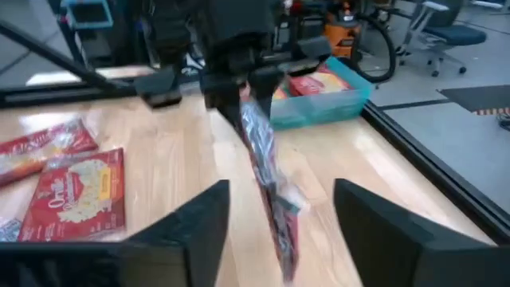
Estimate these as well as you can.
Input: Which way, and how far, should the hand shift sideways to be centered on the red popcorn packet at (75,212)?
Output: 23.0 centimeters left
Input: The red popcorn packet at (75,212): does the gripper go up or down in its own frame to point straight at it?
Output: down
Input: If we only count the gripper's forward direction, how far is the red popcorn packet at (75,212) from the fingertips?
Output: 16.3 centimeters
